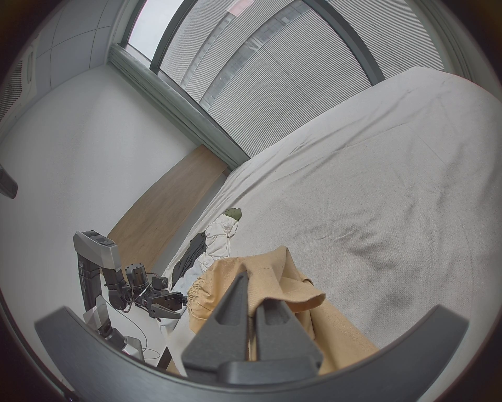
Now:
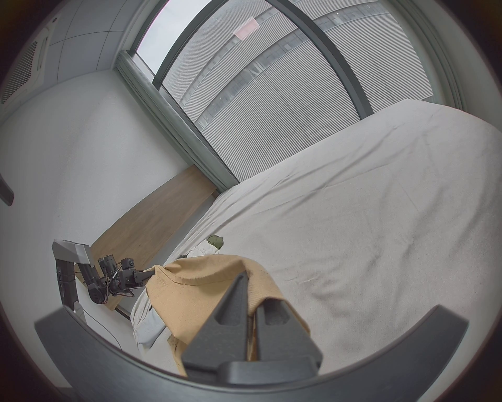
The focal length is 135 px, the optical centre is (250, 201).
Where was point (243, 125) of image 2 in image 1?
[249, 98]
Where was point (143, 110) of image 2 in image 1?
[144, 97]
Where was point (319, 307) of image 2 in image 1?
[359, 262]
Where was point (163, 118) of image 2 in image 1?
[165, 102]
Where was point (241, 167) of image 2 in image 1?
[250, 143]
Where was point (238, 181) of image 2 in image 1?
[248, 157]
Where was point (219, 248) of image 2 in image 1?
[238, 219]
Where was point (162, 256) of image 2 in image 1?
[180, 236]
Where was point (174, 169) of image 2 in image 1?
[183, 151]
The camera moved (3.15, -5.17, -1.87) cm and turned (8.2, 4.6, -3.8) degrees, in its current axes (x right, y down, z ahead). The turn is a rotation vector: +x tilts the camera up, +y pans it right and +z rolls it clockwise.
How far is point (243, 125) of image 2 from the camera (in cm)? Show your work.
Same point in image 1: (249, 98)
Lens distortion: too large to triangulate
Estimated depth ≈ 118.3 cm
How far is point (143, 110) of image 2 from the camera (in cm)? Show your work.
Same point in image 1: (144, 97)
Lens distortion: too large to triangulate
Estimated depth ≈ 118.7 cm
